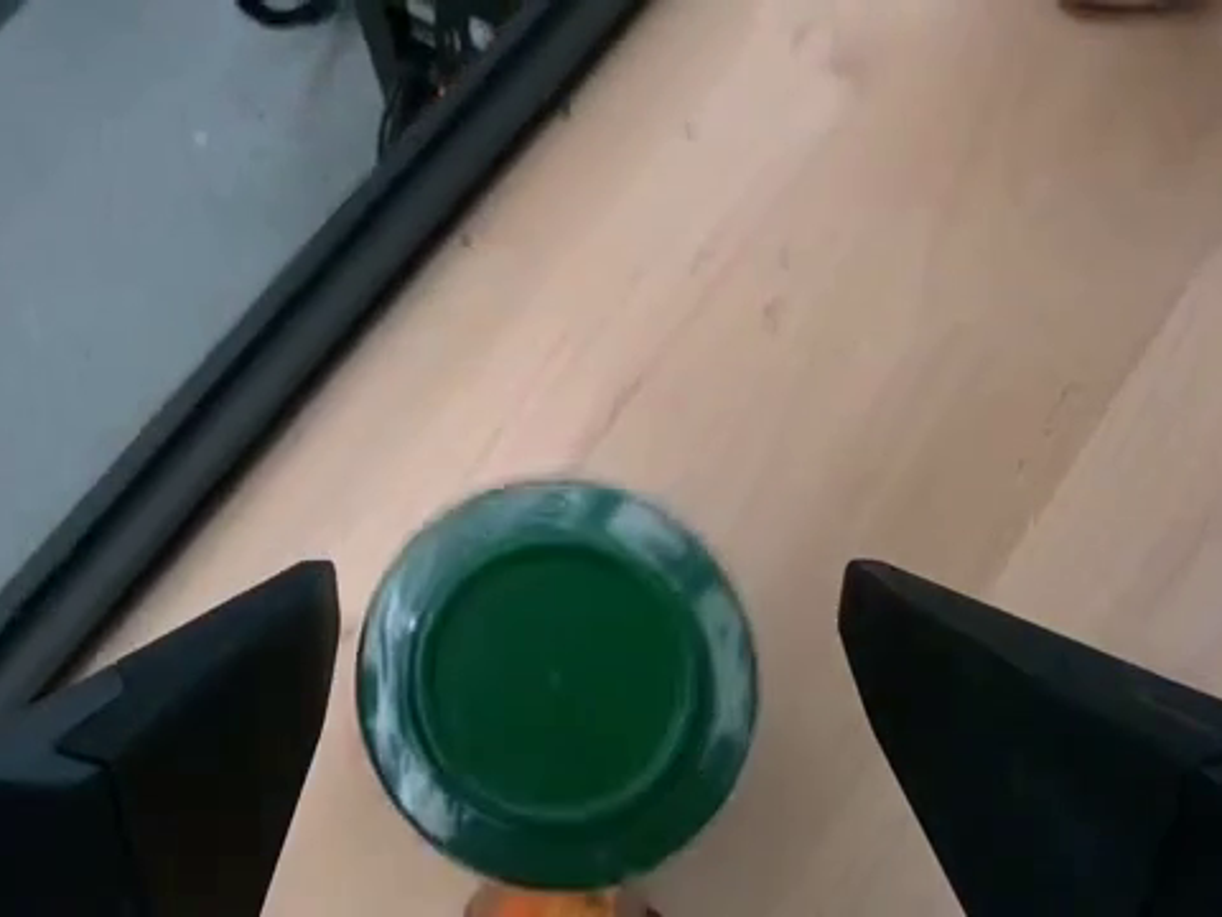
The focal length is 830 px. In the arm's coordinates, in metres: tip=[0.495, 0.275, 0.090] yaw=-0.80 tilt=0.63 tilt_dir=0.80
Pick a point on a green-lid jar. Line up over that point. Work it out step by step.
Green-lid jar: pixel (556, 676)
Going straight down, the gripper lands at: (587, 611)
Error right in the picture ≈ -0.005 m
Error up in the picture ≈ -0.009 m
Picture right, in the arm's axes = (cos(yaw), sin(yaw)) = (cos(-0.80), sin(-0.80)) = (0.697, -0.717)
Picture up, in the arm's axes = (-sin(yaw), cos(yaw)) = (0.717, 0.697)
Move = error right * picture right + error up * picture up = -0.005 * (0.697, -0.717) + (-0.009) * (0.717, 0.697) = (-0.010, -0.003) m
New position = tip + move = (0.495, 0.275) + (-0.010, -0.003) = (0.485, 0.272) m
Length of the move = sqrt((-0.010)^2 + (-0.003)^2) = 0.010 m
Lined up to begin with (within 0.02 m)? 0.010 < 0.02, so yes
